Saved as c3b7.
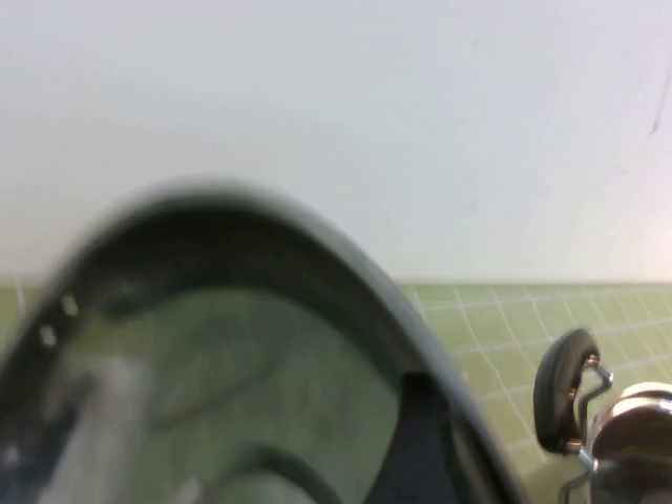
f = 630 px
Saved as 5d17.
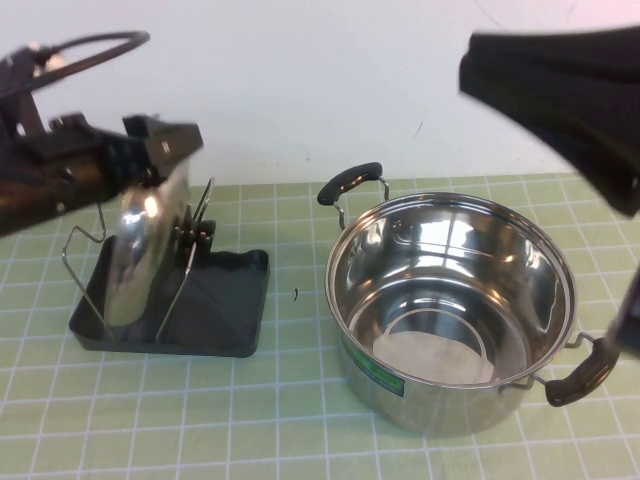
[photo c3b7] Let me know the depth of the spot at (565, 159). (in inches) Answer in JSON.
{"answer_in": 18.3}

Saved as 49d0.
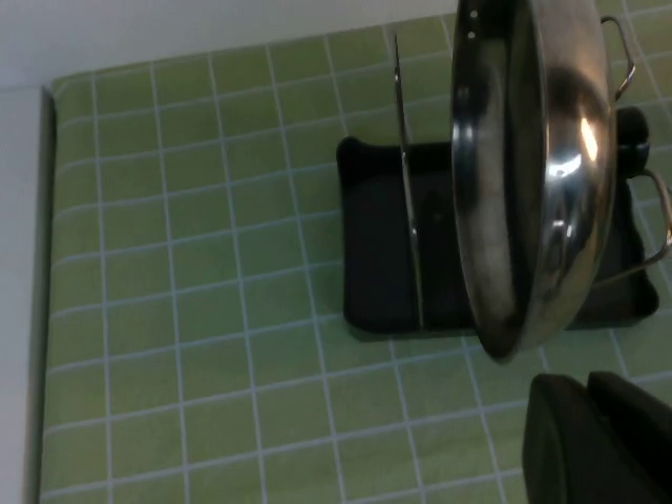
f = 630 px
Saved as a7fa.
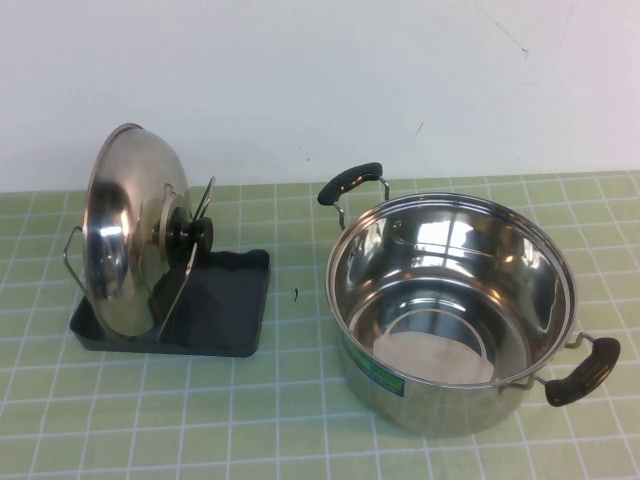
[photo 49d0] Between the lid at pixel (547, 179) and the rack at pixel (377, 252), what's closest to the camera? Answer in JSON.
{"answer": "lid"}

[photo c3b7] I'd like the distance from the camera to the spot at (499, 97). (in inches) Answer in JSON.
{"answer_in": 15.2}

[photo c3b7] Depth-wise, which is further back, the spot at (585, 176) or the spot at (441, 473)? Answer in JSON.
{"answer": "spot at (585, 176)"}

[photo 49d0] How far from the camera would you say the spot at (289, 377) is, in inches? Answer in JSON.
{"answer_in": 17.5}

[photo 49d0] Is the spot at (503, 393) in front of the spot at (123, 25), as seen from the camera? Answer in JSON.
{"answer": true}

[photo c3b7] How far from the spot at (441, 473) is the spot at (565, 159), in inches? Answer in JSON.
{"answer_in": 16.9}

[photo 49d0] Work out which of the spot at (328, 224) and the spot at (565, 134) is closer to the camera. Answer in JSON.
{"answer": "spot at (565, 134)"}

